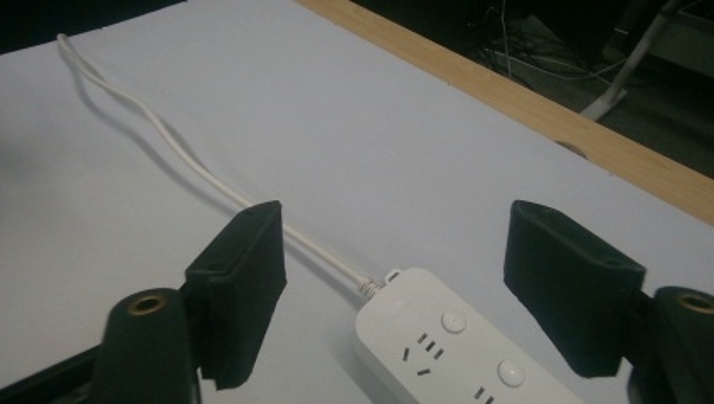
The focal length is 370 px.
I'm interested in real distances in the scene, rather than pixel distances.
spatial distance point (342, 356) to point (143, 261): 6.5 inches.
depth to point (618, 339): 2.7 inches.
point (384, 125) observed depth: 15.3 inches.
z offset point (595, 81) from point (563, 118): 52.1 inches.
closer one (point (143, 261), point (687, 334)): Point (687, 334).
